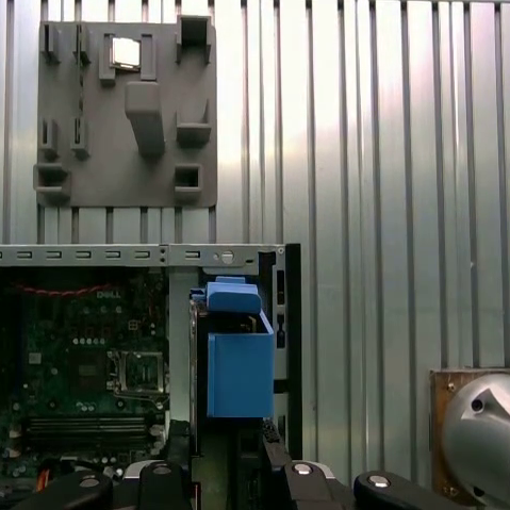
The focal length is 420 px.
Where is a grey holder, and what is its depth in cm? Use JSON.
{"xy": [128, 101], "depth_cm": 34.8}
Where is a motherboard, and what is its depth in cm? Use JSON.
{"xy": [56, 378], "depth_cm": 46.1}
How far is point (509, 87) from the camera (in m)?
0.517
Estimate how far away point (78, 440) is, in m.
0.456
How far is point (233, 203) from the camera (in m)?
0.495
